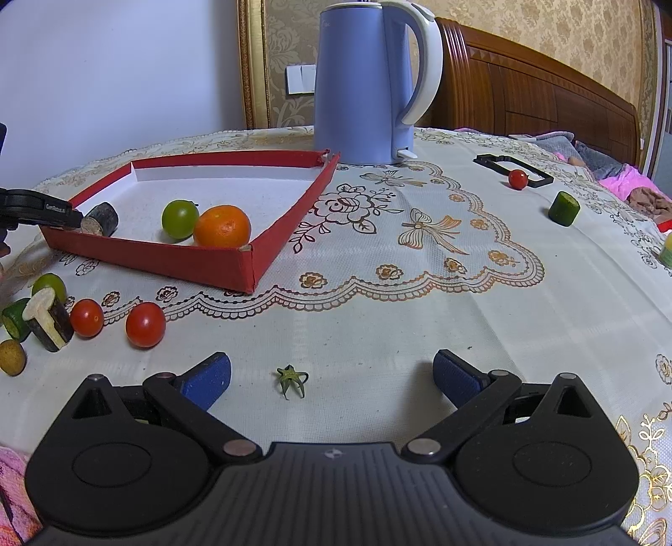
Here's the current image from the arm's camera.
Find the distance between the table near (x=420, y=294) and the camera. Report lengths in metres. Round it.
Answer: It's roughly 0.20m from the lens.
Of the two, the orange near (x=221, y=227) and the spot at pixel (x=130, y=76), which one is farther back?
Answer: It would be the spot at pixel (x=130, y=76).
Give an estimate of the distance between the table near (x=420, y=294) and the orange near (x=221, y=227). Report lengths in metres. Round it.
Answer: Just about 0.14m.
